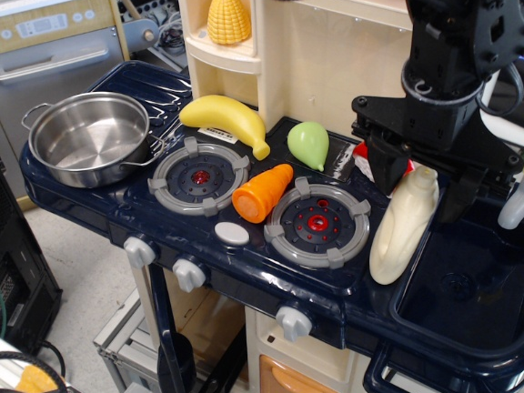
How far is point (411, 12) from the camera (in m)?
0.260
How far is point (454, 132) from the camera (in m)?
0.289
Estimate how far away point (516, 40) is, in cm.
25.0
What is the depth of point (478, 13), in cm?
21.7
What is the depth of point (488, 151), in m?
0.300
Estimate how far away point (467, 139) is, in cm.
30.6
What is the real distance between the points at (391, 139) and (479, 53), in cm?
10.4
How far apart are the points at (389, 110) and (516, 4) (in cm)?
10.7
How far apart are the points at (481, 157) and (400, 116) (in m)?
0.051
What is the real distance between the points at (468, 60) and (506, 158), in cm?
7.1
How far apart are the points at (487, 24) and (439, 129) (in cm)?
7.6
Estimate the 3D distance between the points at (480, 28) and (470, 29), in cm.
1.9
